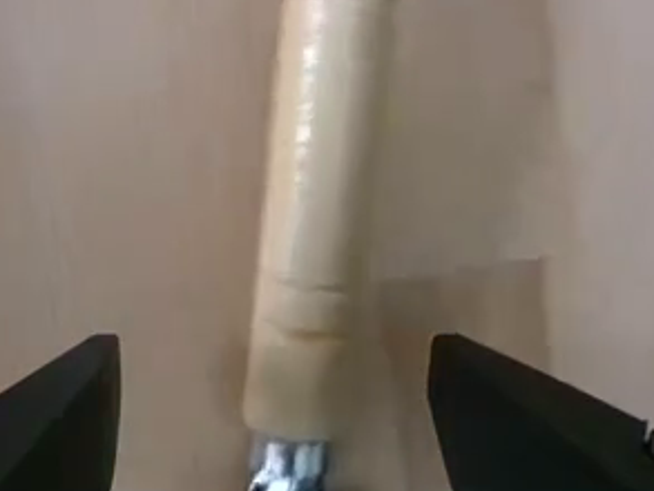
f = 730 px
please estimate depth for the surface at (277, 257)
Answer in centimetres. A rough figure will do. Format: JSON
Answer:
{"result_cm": 11}
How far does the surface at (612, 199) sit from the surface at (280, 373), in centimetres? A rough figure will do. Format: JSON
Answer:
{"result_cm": 7}
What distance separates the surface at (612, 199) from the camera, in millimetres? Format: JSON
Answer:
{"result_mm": 142}
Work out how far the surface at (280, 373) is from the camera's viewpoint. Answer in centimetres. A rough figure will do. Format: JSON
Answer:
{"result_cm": 11}
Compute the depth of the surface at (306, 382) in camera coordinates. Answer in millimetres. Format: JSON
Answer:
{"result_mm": 114}
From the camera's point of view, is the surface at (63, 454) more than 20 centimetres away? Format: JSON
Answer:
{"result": false}
